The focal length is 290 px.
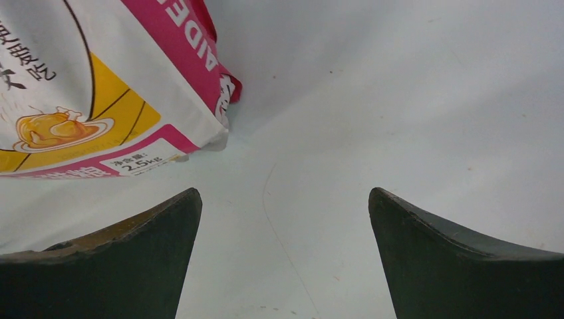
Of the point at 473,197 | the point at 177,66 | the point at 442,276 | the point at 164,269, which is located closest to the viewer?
the point at 442,276

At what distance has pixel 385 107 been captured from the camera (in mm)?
270

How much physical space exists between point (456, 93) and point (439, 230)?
0.222 meters

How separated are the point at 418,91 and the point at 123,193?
0.313 metres

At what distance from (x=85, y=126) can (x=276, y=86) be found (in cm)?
17.6

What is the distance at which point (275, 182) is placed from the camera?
27.2 cm

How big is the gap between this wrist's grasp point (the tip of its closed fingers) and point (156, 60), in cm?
11.5

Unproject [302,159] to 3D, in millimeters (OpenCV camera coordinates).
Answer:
(17, -1, 273)

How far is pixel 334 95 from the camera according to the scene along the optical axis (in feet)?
0.925

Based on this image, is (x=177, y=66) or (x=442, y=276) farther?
(x=177, y=66)

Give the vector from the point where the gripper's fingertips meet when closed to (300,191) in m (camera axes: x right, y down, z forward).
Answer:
(0.015, 0.012, 0.117)

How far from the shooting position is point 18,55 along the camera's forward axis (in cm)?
13.2

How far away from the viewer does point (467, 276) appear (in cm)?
6.8

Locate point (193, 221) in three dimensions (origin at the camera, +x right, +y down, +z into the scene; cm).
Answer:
(-4.5, 3.0, 14.1)

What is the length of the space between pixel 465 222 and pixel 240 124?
0.222 meters

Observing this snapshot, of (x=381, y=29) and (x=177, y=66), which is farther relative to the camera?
(x=381, y=29)

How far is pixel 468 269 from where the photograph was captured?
0.222 ft

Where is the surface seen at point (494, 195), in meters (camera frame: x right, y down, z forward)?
(0.175, 0.029, 0.236)

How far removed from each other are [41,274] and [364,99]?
0.874 feet

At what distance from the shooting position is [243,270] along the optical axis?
0.258 metres

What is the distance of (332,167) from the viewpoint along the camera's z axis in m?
0.266

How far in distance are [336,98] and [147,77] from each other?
172 millimetres

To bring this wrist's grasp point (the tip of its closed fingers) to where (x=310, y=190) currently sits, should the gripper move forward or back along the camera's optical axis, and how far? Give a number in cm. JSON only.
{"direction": "forward", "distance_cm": 11.5}

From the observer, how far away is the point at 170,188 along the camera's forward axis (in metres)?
0.291

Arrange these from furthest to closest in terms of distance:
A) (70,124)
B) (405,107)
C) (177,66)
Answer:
(405,107)
(177,66)
(70,124)

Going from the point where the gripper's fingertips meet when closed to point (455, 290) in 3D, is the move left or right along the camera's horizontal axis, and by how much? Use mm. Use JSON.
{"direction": "right", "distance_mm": 45}

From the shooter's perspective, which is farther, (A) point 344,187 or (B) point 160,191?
(B) point 160,191
